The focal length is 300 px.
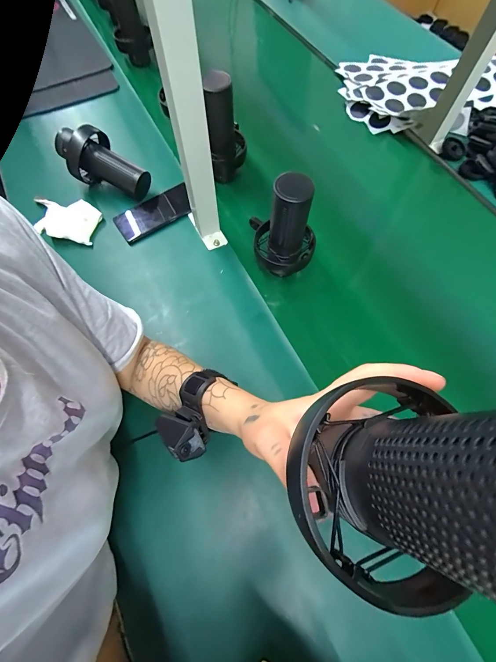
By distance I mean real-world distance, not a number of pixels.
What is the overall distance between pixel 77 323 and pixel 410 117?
2.586 feet

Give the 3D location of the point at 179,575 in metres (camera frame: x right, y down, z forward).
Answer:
(-0.083, 0.295, 0.359)

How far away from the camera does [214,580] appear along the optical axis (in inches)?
14.09

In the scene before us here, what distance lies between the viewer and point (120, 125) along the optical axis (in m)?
0.73

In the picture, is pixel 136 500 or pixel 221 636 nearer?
pixel 221 636

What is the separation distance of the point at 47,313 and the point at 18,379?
6.4 centimetres

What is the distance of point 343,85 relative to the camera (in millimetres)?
746

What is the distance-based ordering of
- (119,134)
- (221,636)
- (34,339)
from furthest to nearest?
(119,134), (221,636), (34,339)

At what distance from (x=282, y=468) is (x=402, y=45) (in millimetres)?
1254

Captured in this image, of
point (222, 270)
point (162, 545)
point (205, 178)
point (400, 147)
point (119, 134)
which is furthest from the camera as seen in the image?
point (119, 134)

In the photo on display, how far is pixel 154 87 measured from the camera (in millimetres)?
776

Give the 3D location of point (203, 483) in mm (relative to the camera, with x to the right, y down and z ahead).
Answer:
(-62, 214, 416)

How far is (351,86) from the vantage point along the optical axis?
70.3cm

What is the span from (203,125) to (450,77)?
0.71 metres

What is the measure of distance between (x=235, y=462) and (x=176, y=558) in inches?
5.14

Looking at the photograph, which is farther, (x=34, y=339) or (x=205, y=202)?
(x=205, y=202)

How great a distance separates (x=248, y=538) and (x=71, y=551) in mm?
239

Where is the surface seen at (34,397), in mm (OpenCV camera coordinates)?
(-146, 45, 202)

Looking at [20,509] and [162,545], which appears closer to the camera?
[20,509]

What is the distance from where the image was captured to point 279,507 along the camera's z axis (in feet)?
1.32

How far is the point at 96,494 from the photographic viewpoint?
0.26m

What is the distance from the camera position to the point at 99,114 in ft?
2.40

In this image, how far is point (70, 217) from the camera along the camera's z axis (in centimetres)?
55.2
